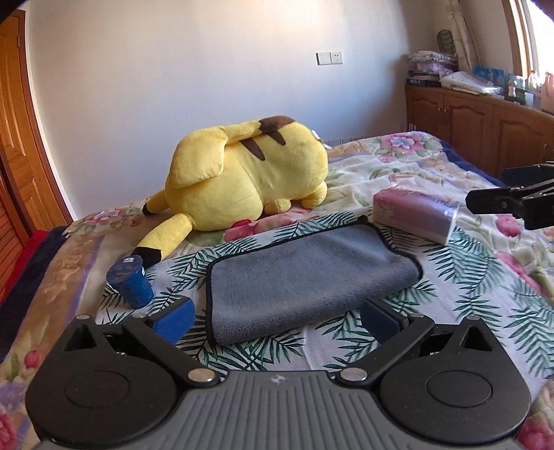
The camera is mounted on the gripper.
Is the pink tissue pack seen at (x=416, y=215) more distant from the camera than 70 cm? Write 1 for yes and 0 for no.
0
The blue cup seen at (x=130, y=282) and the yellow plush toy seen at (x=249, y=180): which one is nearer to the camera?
The blue cup is nearer the lens.
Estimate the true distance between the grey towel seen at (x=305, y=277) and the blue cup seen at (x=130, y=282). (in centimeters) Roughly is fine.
Best guess: 26 cm.
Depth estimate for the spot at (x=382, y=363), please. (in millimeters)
Depth: 64 mm.
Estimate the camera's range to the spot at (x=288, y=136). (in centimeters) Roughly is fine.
Around 55 cm.
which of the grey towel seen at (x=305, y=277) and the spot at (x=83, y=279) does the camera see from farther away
The spot at (x=83, y=279) sits farther back.
